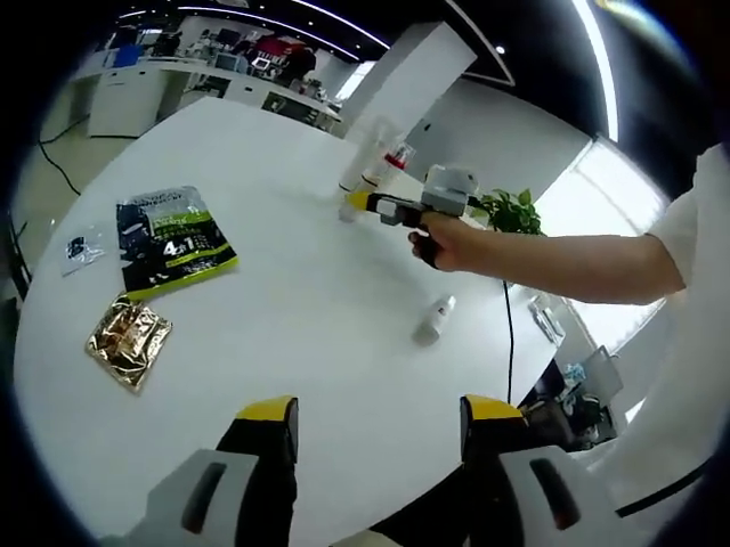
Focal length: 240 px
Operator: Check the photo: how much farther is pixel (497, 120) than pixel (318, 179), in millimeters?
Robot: About 1779 millimetres.
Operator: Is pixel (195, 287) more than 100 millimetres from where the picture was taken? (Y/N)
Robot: Y.
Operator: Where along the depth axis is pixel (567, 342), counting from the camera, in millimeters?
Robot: About 1661 millimetres.
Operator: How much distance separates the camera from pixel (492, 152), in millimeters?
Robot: About 2330 millimetres.
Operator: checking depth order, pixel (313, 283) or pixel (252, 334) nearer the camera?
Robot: Pixel (252, 334).
